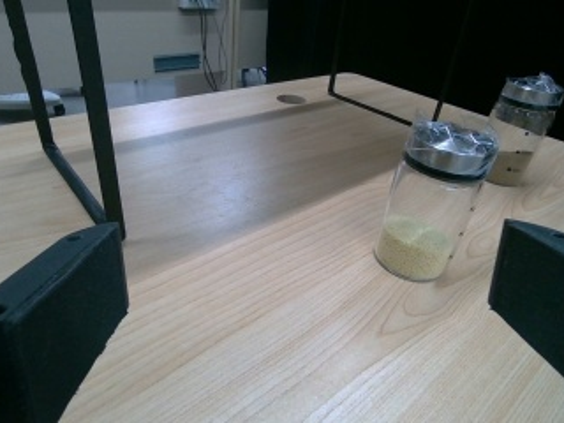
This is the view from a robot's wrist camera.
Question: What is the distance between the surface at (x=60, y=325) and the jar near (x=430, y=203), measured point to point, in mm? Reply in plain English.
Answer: 285 millimeters

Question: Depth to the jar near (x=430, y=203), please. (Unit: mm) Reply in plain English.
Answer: Depth: 302 millimeters.

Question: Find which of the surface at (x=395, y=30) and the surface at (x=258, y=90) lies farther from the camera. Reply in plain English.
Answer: The more distant is the surface at (x=395, y=30).

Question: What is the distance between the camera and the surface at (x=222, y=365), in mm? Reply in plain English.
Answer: I'd say 244 millimeters.

